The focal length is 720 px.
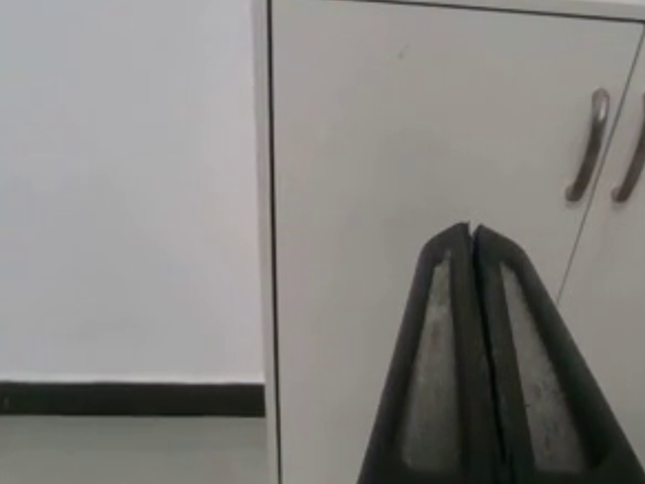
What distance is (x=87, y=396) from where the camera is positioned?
3.700 ft

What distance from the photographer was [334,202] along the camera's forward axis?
55.0 cm

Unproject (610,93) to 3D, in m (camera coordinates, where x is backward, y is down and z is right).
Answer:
(-0.499, -0.106, 0.206)

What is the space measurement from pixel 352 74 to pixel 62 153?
0.511 m

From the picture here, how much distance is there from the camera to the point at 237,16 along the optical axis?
0.777m

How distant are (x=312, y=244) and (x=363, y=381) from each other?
176 millimetres

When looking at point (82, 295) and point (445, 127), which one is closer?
point (445, 127)

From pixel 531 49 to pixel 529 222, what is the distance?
147mm

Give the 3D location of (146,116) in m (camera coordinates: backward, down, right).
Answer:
(-0.852, -0.141, -0.194)

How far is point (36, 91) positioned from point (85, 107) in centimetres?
5.1

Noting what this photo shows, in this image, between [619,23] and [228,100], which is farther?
[228,100]

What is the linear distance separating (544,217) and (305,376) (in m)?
0.263

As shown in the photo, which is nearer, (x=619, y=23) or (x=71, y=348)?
(x=619, y=23)

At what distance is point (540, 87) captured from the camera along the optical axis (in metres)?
0.496

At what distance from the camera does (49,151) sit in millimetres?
885

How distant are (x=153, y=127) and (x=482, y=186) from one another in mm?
451

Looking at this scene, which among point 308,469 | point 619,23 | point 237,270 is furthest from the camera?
point 237,270

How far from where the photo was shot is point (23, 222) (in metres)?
0.948

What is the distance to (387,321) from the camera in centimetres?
62.9

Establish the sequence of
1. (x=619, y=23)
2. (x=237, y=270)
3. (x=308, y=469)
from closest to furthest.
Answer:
(x=619, y=23) → (x=308, y=469) → (x=237, y=270)

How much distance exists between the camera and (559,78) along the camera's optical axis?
491 millimetres

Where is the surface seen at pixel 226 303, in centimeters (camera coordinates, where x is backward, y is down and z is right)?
(-103.1, 8.7, -13.1)

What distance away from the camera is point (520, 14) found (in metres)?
0.464
